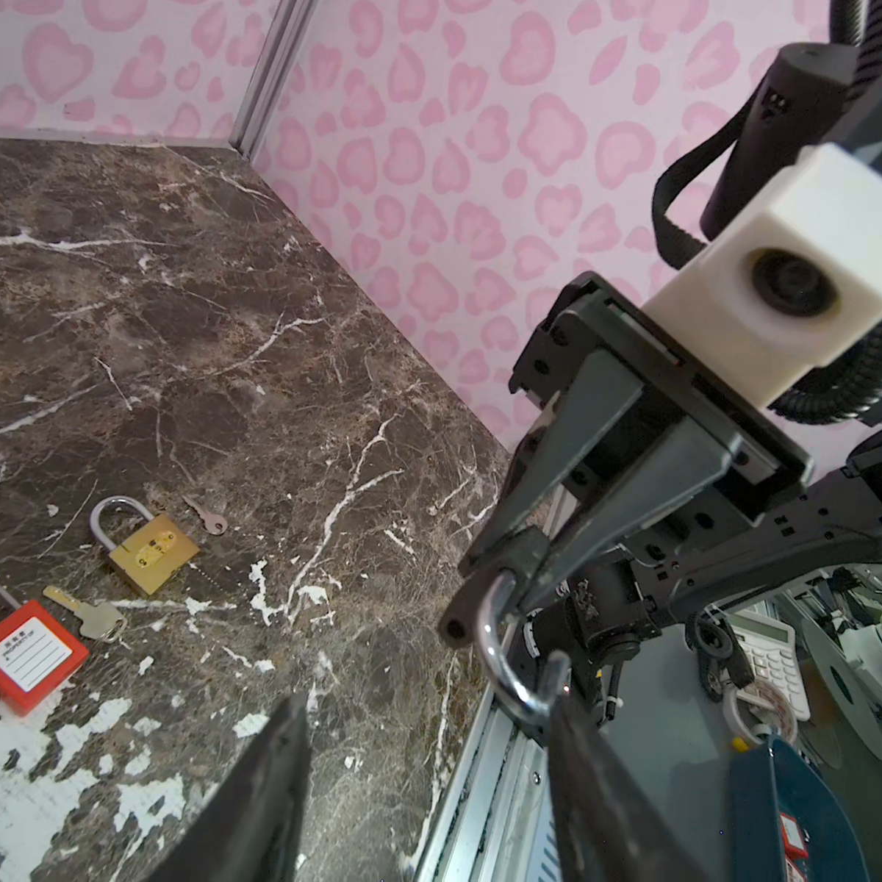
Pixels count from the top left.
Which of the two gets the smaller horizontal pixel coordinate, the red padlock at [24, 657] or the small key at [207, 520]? the red padlock
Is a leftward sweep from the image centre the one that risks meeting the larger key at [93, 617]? yes
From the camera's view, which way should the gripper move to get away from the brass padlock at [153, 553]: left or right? right
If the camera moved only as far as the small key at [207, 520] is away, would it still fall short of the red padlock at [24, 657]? no
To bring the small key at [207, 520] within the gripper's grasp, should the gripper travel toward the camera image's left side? yes
